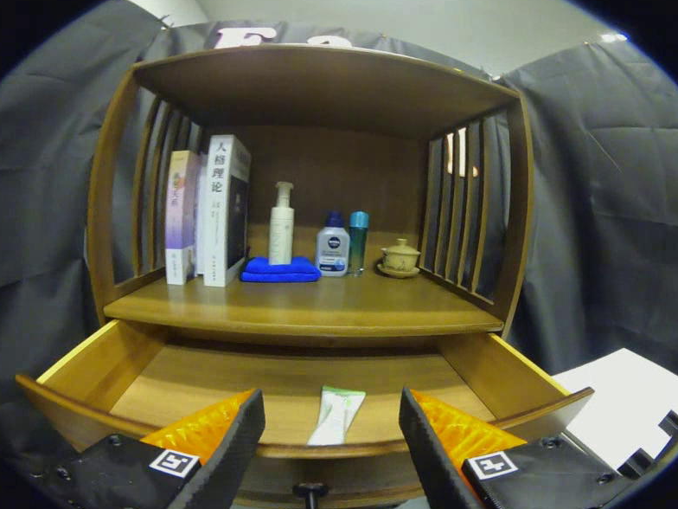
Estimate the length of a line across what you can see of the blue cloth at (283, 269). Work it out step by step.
Real size ≈ 12.8 cm
Endpoints: (244, 269), (317, 269)
Size in the image = 317 - 244 = 73 px
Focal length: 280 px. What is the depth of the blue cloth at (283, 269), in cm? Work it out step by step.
Distance from the camera = focal length · real size / size in the image = 280 · 12.8 / 73 = 49.1 cm
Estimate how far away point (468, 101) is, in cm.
34.1
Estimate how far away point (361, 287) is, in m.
0.481
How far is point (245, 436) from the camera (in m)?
0.099
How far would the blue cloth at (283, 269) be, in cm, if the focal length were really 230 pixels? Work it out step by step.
Distance from the camera = focal length · real size / size in the image = 230 · 12.8 / 73 = 40.3 cm
